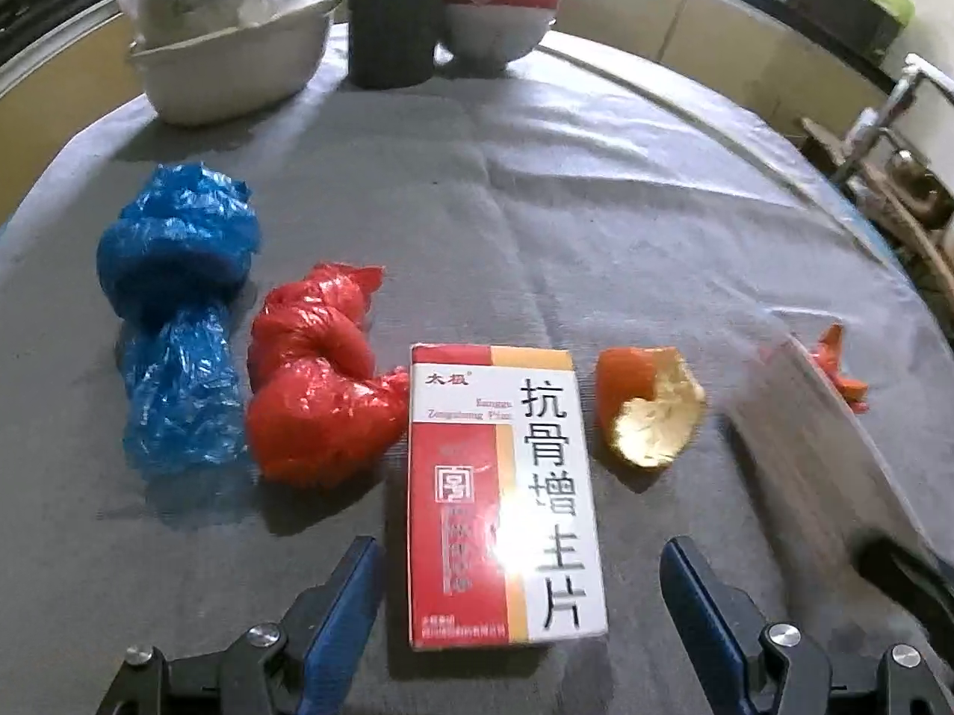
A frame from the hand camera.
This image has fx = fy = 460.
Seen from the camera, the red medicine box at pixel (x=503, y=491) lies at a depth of 4 inches.
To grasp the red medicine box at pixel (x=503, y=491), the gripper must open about 2 inches.
